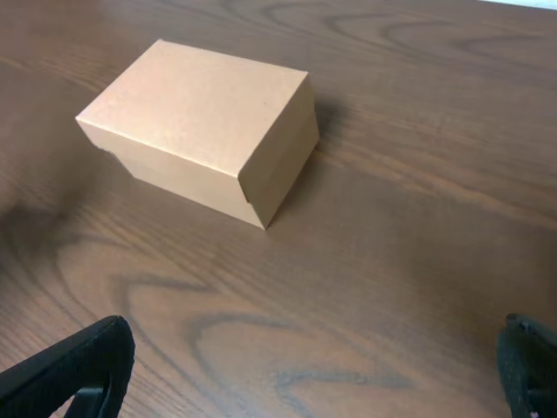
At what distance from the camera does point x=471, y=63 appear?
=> 18.0in
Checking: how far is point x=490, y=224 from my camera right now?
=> 13.7in
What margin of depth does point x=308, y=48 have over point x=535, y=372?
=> 18.2in
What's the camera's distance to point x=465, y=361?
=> 11.6in
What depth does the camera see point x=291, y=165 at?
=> 15.6in
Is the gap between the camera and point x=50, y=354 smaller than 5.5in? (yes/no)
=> yes
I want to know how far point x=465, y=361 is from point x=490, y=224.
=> 5.2in
